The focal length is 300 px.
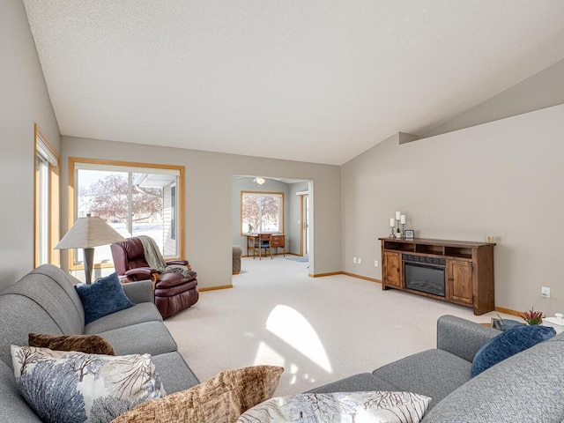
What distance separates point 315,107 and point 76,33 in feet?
9.15

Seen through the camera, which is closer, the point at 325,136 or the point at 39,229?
the point at 39,229

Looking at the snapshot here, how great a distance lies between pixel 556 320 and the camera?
7.58 feet

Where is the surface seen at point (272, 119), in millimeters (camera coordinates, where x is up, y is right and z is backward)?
(1354, -136, -4438)

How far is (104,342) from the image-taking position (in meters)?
1.37

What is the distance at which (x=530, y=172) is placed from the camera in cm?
376

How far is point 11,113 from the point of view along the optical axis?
6.52ft

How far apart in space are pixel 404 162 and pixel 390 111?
109 centimetres

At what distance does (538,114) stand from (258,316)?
14.0ft

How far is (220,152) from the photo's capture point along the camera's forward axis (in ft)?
17.3

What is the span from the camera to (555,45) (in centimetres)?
354

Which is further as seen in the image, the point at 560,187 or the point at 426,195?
the point at 426,195

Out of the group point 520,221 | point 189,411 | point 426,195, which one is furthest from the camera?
point 426,195

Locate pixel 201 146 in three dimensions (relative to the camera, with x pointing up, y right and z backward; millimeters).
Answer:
(1076, -1339, -5012)

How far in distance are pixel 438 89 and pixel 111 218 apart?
516cm

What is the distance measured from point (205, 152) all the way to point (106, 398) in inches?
183

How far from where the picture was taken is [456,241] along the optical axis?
432 cm

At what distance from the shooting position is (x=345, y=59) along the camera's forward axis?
129 inches

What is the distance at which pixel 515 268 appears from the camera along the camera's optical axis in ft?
12.8

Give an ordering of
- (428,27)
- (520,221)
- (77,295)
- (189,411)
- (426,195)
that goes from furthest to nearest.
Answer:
(426,195), (520,221), (428,27), (77,295), (189,411)

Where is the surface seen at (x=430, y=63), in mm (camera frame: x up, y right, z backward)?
(1732, 1732, -3520)

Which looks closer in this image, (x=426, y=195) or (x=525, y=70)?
(x=525, y=70)

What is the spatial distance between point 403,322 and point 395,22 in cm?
322
